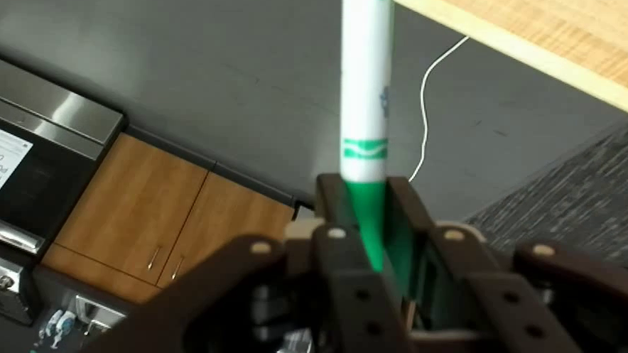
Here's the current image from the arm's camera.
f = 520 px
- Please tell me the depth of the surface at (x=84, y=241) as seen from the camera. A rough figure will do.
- 2.06 m
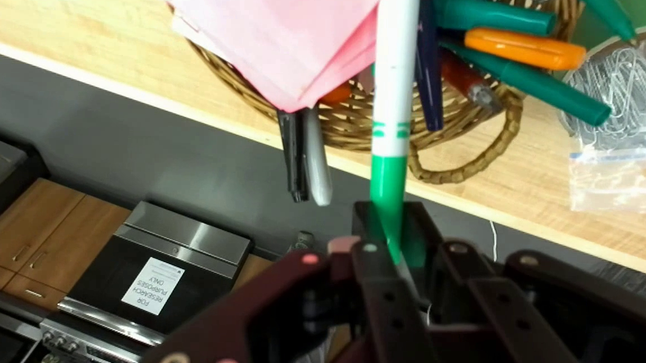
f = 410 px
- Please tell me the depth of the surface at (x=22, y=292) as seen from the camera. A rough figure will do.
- 2.09 m
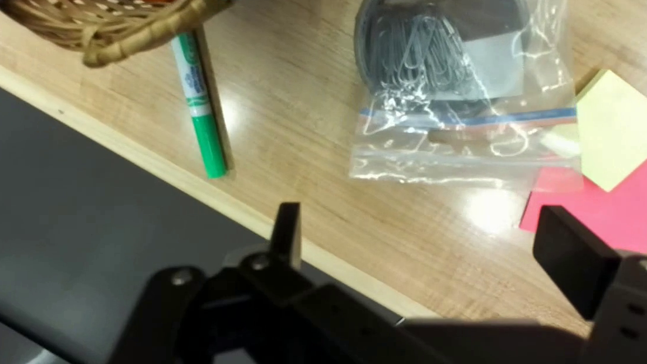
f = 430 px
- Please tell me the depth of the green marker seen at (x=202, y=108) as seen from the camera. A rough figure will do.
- 0.29 m
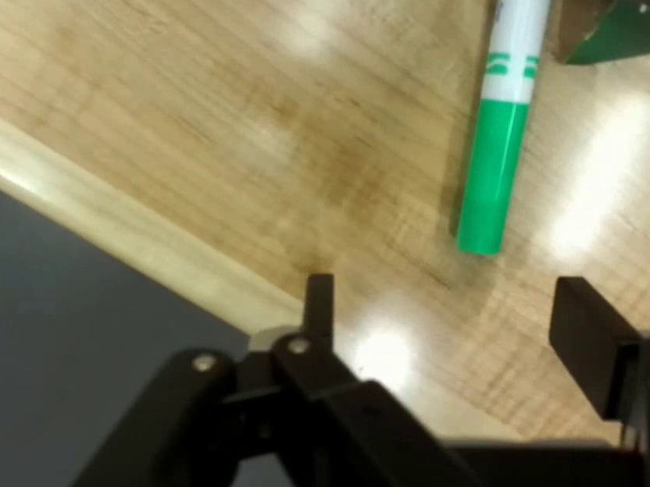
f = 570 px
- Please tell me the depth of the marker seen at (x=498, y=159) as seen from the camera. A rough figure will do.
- 0.17 m
